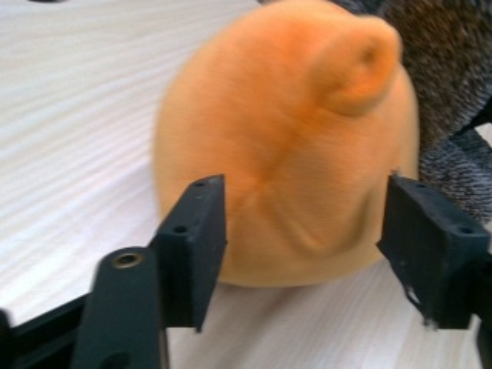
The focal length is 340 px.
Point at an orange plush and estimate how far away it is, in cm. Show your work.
Pixel: (289, 162)
Opposite edges: (154, 143), (417, 143)
Span in the image = 417 - 154 = 263 px
Physical span ≈ 9.0 cm
Depth = focal length · physical span / span in the image = 340 · 9.0 / 263 = 11.6 cm
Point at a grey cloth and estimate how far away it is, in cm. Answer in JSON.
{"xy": [460, 79], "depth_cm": 12.9}
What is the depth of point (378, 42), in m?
0.078
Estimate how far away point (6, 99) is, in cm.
21.4
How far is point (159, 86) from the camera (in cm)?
26.3
